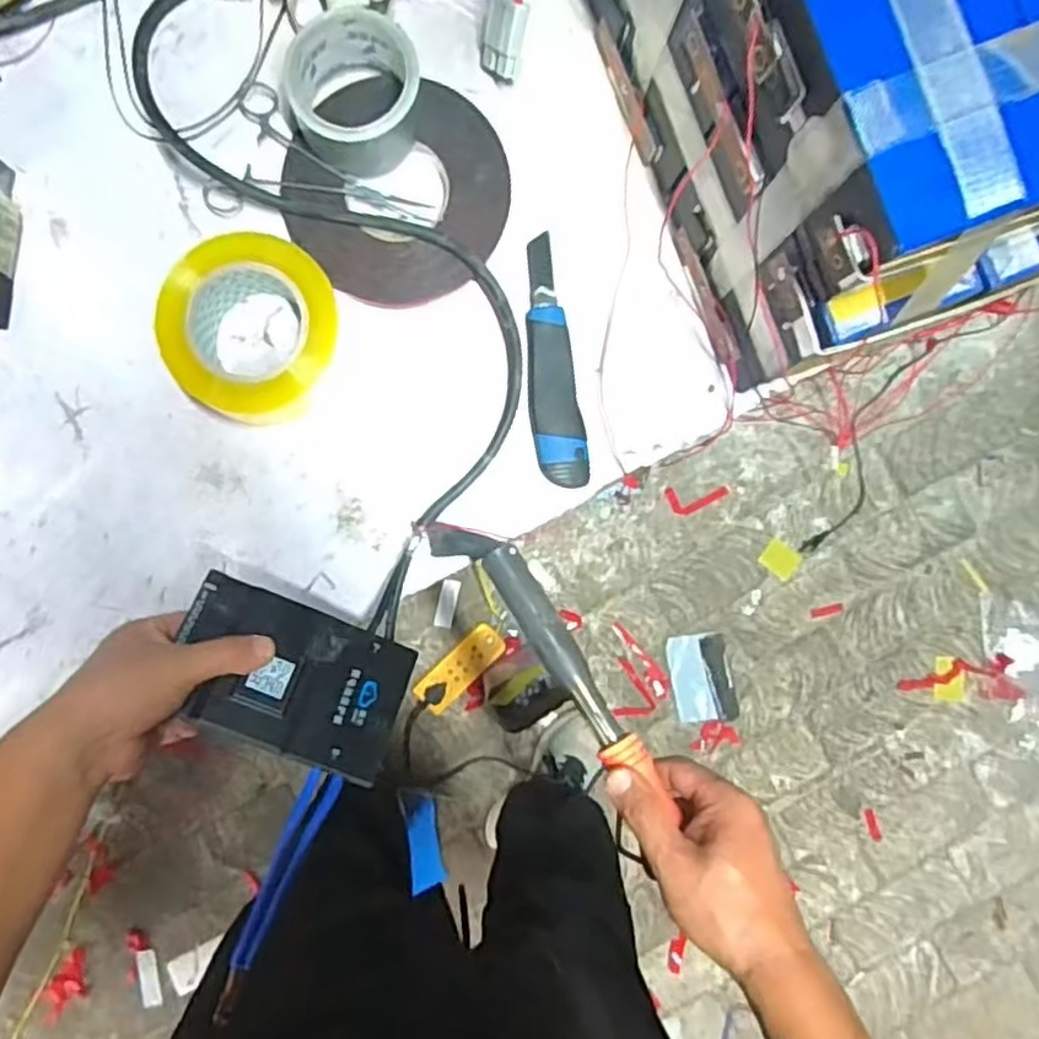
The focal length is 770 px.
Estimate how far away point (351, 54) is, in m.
0.53
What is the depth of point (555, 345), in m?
0.59
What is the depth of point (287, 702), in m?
0.52
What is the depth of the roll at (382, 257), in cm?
58.8
